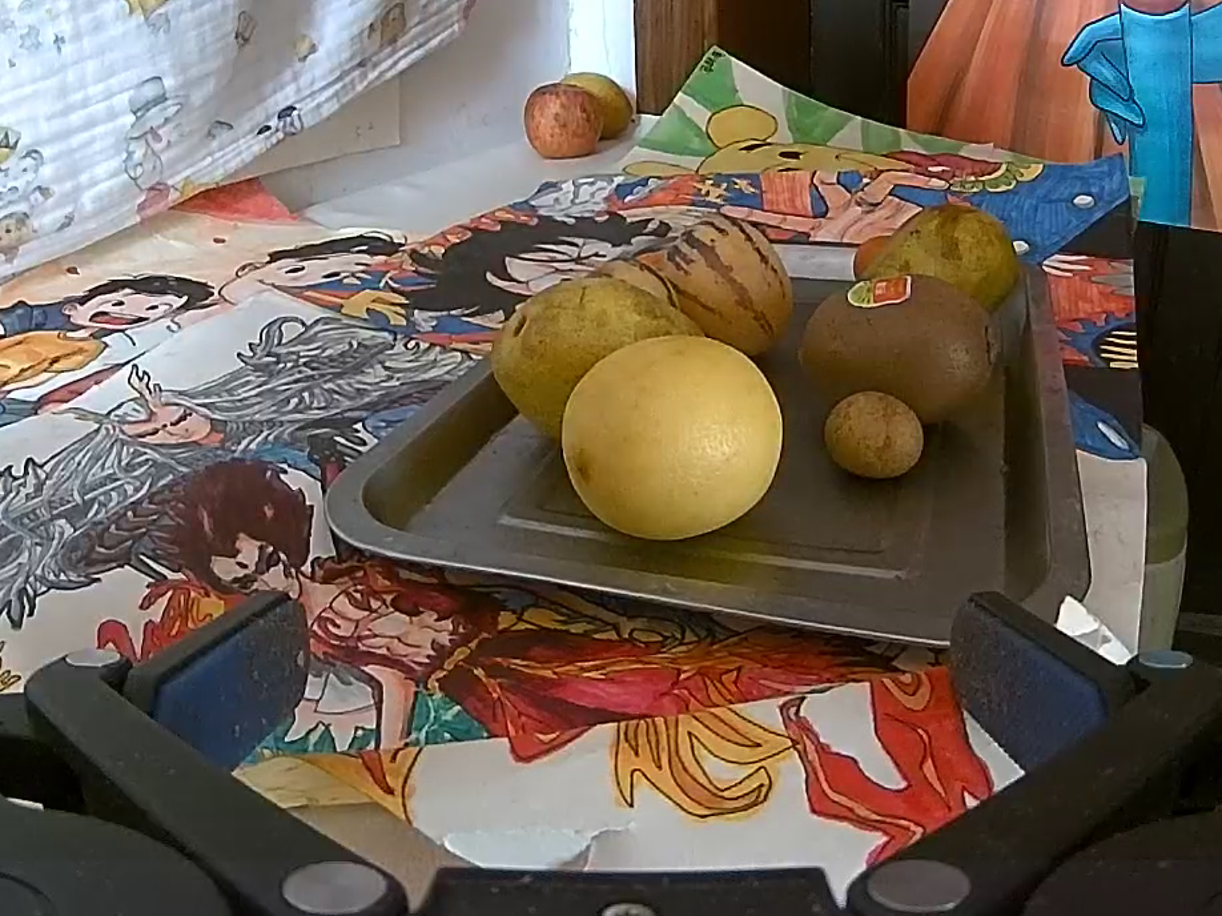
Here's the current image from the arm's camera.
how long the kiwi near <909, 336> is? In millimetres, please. Physically, the kiwi near <909, 336> is about 62 millimetres in length.
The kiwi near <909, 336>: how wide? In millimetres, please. To grasp the kiwi near <909, 336>, the gripper must open about 39 millimetres.
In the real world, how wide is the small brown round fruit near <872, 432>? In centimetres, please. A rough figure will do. The small brown round fruit near <872, 432> has a width of 3 centimetres.
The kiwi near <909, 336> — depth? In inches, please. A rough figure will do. The depth of the kiwi near <909, 336> is 12 inches.
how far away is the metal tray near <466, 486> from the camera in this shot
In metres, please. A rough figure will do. The camera sees the metal tray near <466, 486> at a depth of 0.30 metres.
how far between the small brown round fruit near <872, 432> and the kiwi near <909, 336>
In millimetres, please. The vector from the small brown round fruit near <872, 432> to the kiwi near <909, 336> has a length of 35 millimetres.
